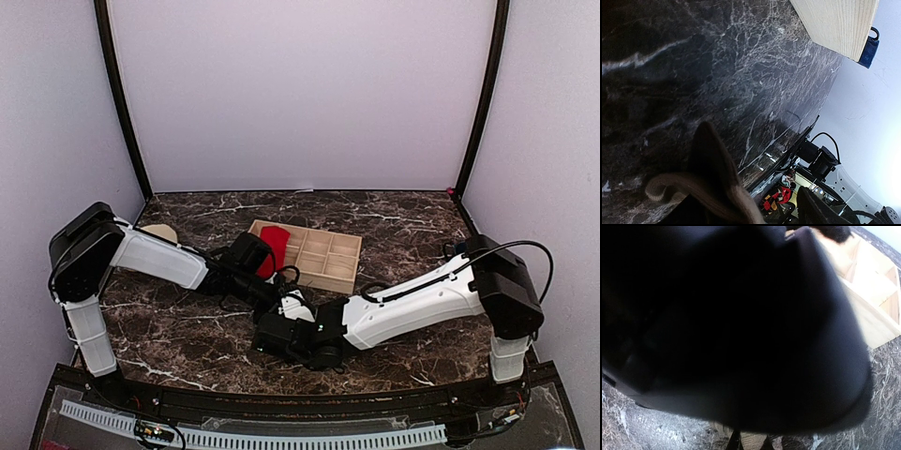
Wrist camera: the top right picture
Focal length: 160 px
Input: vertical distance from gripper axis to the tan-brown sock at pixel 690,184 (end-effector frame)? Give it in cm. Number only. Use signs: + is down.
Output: -1.9
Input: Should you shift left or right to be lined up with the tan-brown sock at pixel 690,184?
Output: left
